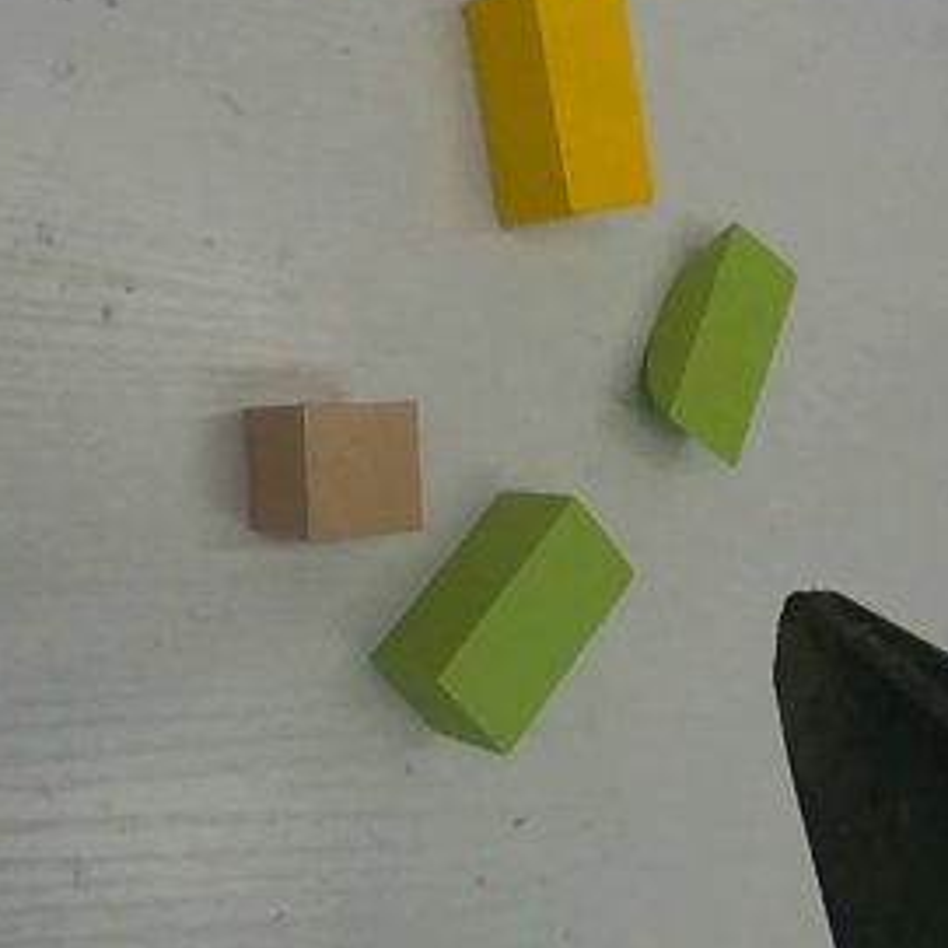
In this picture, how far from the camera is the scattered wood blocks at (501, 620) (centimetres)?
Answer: That's 27.2 centimetres.
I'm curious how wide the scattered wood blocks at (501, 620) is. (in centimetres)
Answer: roughly 3.3 centimetres
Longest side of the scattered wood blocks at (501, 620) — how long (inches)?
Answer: I'd put the scattered wood blocks at (501, 620) at 2.2 inches.
